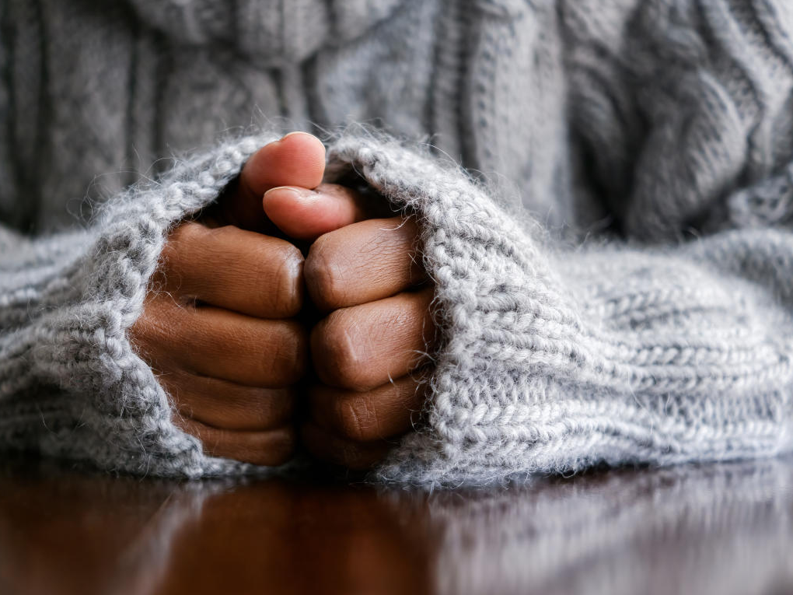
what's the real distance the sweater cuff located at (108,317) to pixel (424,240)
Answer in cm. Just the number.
11.2
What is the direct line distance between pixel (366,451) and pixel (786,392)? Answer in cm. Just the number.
19.6
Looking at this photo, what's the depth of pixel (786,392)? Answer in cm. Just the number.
44.7
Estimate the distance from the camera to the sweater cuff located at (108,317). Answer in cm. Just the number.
35.9
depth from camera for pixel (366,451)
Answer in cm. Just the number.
37.2
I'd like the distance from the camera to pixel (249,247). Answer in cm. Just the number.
35.8
